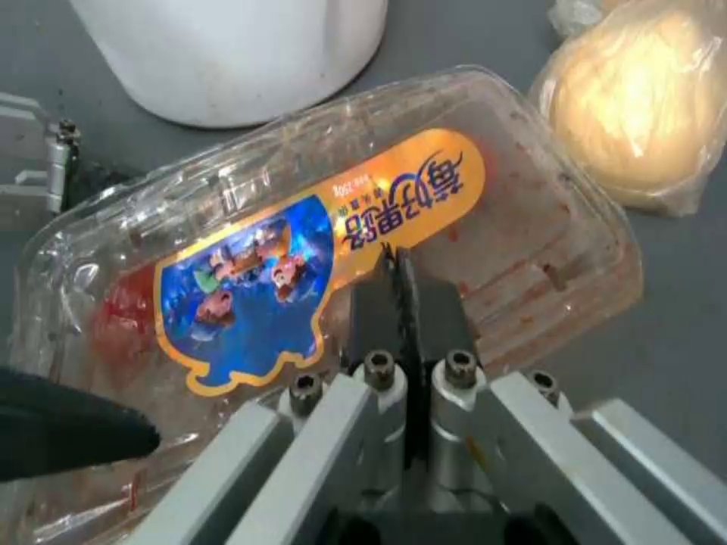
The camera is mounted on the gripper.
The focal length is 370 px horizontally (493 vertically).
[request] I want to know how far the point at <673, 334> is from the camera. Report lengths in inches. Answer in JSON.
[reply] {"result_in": 5.3}
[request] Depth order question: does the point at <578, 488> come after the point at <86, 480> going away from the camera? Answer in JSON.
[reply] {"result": false}
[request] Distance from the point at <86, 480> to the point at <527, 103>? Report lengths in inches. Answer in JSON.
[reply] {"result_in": 8.7}
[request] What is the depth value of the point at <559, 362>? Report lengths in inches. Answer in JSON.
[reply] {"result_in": 5.1}
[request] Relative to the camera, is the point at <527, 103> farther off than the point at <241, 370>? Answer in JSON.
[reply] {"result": true}
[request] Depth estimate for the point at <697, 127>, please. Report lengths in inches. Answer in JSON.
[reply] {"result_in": 5.9}
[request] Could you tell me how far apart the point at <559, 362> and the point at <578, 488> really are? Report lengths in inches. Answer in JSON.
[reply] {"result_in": 3.3}
